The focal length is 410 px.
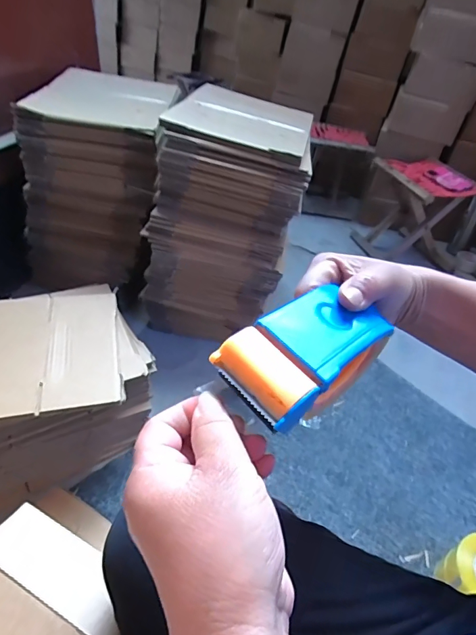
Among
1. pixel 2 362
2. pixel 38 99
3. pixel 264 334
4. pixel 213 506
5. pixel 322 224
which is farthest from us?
pixel 322 224

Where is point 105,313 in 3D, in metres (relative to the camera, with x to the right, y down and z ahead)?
(-0.265, -0.007, 0.809)

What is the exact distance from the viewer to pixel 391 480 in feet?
2.630

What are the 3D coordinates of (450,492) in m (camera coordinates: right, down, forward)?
(0.415, 0.341, 0.791)

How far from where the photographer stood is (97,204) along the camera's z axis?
3.225 ft

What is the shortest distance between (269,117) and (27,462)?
922 mm

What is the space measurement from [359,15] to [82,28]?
4.679ft

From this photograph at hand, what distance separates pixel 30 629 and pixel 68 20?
4.372ft

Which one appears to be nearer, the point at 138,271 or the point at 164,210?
the point at 164,210

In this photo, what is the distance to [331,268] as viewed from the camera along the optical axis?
33.4 centimetres

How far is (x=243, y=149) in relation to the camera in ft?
2.677

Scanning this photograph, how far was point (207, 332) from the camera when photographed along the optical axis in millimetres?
1045

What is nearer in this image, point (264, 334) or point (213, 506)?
point (213, 506)

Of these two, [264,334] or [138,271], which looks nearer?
[264,334]

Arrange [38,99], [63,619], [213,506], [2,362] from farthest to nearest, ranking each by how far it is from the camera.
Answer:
[38,99]
[2,362]
[63,619]
[213,506]

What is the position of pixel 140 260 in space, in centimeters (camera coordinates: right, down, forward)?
(-25.6, -14.8, 106.3)

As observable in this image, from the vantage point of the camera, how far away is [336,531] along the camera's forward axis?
2.292 feet

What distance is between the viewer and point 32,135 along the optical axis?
886 mm

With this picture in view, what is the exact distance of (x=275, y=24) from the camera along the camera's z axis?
2.006m

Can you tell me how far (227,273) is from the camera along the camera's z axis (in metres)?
0.921

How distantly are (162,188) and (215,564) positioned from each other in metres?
0.835

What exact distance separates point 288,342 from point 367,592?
226 mm

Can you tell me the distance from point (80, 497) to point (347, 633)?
556 millimetres
